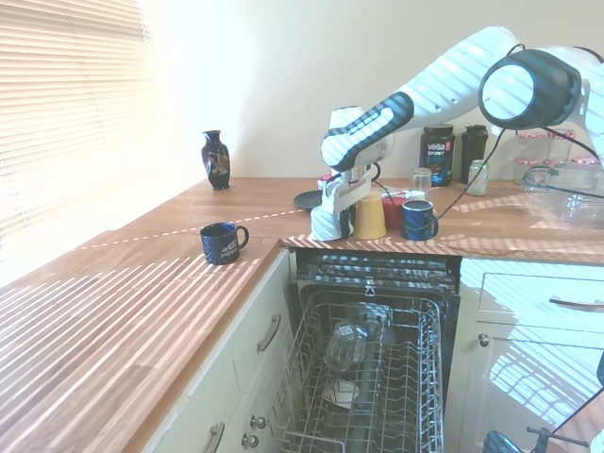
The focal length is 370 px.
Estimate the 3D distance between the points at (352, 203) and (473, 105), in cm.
44.3
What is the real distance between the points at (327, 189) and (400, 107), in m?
0.31
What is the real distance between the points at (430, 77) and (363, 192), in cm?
44.0
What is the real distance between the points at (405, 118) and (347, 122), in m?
0.24
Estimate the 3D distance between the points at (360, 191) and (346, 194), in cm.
7.4
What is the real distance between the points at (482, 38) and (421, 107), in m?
0.14
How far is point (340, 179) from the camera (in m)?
0.96
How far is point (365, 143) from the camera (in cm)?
75.5
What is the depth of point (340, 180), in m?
0.96
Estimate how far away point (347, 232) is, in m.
1.05
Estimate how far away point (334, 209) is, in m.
0.95
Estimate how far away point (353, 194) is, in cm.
101.1
